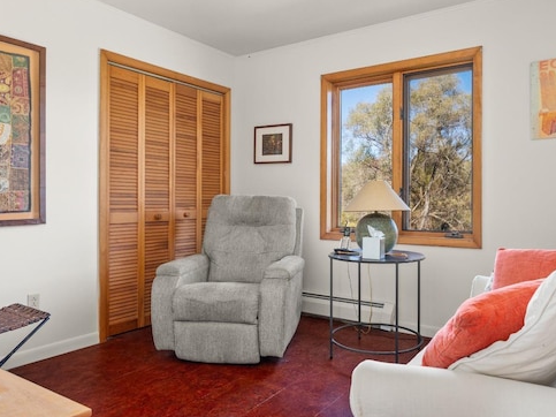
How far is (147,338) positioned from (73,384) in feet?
2.65

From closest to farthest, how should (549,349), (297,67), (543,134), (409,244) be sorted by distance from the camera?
1. (549,349)
2. (543,134)
3. (409,244)
4. (297,67)

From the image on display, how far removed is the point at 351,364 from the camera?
266cm

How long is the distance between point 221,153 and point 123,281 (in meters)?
1.49

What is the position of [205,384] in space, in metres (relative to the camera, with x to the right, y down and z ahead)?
(-0.39, 0.97, 2.40)

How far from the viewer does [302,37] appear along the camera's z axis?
3700mm

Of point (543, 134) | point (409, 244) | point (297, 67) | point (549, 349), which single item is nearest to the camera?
point (549, 349)

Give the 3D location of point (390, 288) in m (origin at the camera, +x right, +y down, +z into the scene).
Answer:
(0.90, 0.63, 3.37)

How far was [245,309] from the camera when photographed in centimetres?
259

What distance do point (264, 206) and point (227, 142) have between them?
1155 mm

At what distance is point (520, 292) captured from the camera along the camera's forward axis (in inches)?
43.1

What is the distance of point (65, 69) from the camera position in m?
2.98

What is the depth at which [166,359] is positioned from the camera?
9.15 feet

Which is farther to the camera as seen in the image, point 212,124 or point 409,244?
point 212,124

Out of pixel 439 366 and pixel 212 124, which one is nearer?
pixel 439 366

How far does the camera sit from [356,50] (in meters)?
3.51

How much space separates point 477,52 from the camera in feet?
9.63

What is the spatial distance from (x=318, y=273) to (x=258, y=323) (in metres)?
1.24

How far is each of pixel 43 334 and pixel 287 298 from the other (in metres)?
1.58

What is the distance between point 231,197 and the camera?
340cm

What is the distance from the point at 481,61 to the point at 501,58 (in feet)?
0.41

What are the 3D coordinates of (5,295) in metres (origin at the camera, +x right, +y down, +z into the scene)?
(-1.62, 0.52, 2.70)
